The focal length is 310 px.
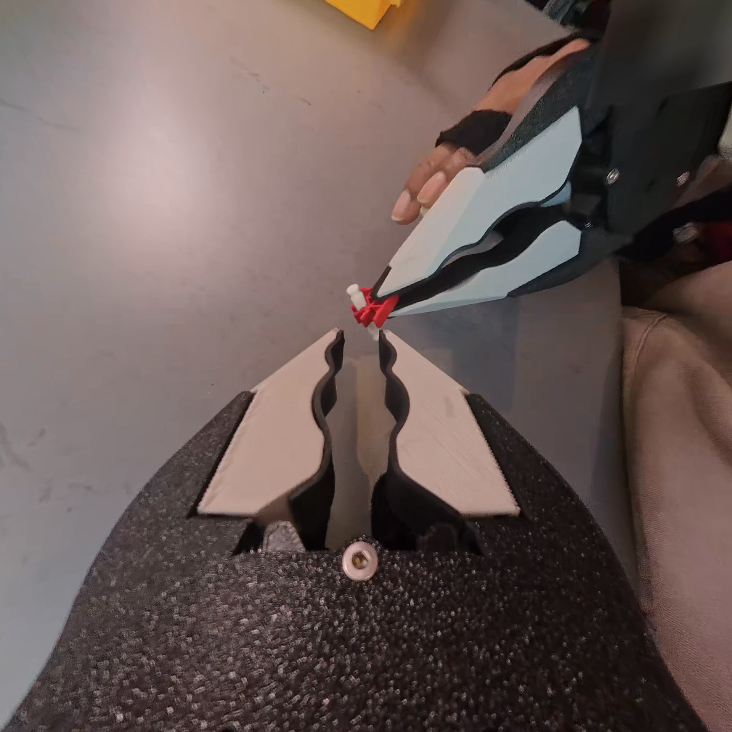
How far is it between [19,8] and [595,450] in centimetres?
46.5

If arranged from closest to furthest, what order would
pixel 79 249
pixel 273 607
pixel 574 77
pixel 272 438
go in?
pixel 273 607, pixel 272 438, pixel 574 77, pixel 79 249

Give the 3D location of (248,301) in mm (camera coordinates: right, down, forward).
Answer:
(-66, -36, 173)

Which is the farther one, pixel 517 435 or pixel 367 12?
pixel 367 12

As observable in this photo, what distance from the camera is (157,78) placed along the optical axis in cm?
20.3

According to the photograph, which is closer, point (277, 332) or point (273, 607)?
point (273, 607)

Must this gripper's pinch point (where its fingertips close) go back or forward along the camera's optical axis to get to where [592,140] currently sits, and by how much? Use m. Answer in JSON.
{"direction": "back", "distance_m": 0.027}

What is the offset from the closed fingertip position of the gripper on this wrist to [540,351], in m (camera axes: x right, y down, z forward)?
(0.129, 0.004, 0.076)

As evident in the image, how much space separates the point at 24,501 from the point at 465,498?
0.535 feet

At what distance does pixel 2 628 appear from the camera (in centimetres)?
10.6

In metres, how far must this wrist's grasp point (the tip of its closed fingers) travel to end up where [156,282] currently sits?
0.11

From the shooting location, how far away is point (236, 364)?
0.16m

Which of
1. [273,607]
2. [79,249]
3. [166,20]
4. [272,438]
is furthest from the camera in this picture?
[166,20]

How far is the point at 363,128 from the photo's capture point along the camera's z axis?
0.25 meters

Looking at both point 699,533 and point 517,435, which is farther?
point 699,533

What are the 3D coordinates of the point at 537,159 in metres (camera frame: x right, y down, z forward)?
(0.068, -0.082, 0.122)

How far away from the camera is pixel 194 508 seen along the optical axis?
64 millimetres

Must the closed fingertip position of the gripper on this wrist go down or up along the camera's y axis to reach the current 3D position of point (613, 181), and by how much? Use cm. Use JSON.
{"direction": "up", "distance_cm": 6.6}

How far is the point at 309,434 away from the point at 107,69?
27.6 centimetres

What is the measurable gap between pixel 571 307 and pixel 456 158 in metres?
0.18

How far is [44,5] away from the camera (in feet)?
0.64

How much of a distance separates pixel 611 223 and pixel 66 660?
219 mm

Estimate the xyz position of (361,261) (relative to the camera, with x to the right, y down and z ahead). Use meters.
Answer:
(-0.003, -0.070, 0.206)

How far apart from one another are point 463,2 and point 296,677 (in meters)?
0.60

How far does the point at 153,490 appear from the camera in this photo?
68mm

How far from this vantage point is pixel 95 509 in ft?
0.41

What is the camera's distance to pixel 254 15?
0.25m
